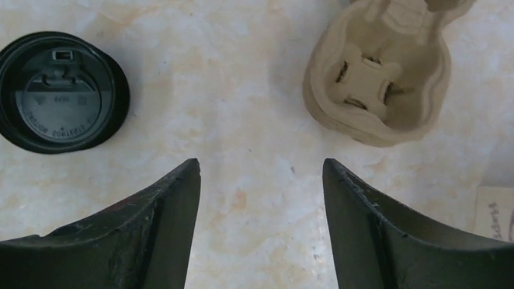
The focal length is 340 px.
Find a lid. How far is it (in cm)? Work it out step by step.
Position in the image: (56, 85)
Edge pixels: (57, 33), (57, 153)
Apparent span = 153 − 33 = 120 px
True span ≈ 9.2 cm
Depth = focal length × true span ÷ apparent span = 340 × 9.2 ÷ 120 = 26.1 cm
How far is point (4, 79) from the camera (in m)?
0.25
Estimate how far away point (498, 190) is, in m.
0.32
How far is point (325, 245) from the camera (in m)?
0.32
